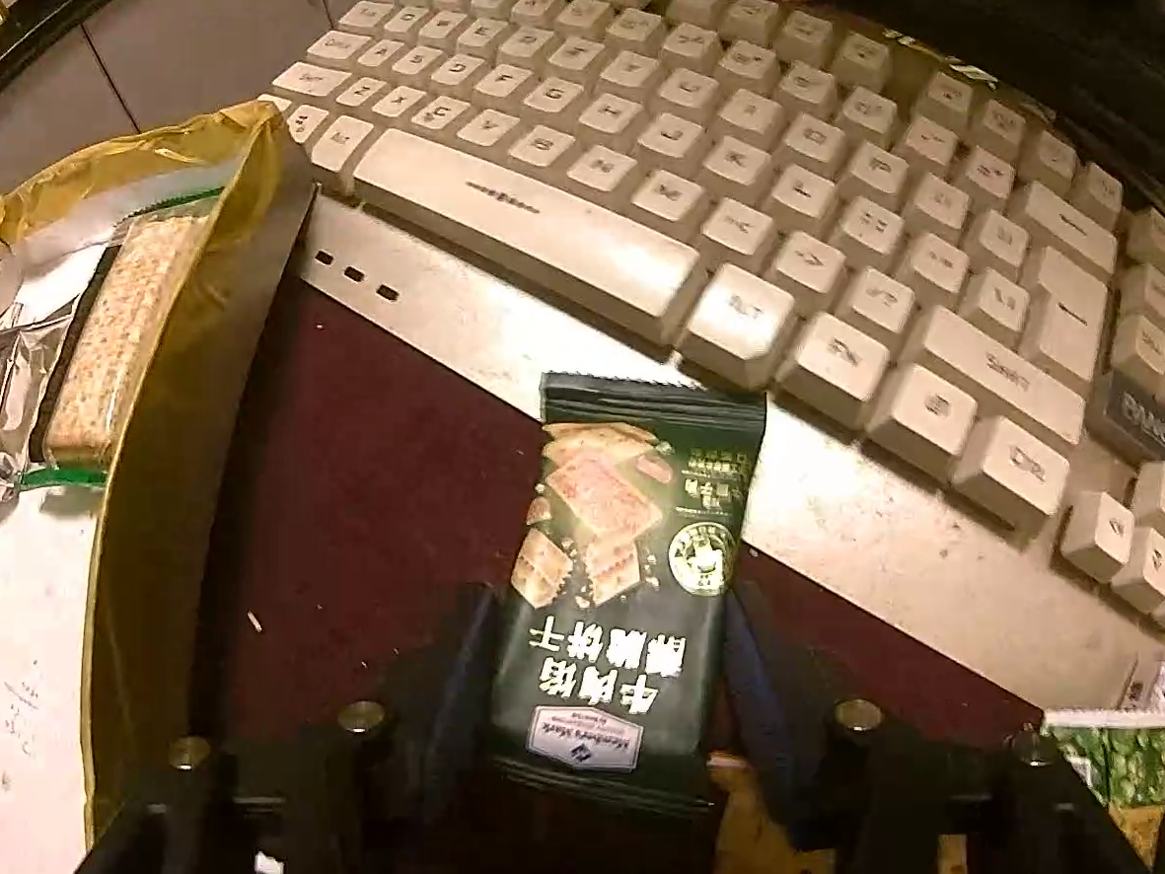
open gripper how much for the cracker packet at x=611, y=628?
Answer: I'd estimate 4.2 cm.
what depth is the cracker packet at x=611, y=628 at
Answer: That's 11.4 cm.
